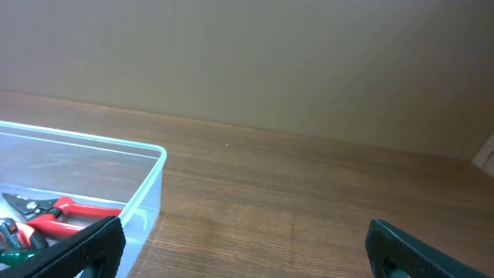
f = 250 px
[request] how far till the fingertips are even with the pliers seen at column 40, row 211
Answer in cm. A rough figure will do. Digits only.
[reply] 17
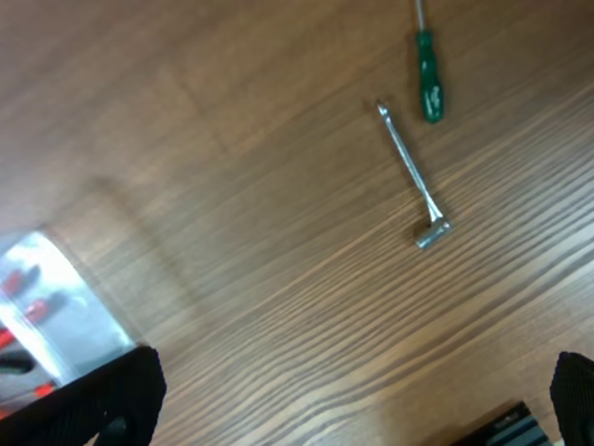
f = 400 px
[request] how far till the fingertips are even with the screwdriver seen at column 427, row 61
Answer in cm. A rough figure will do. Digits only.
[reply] 28
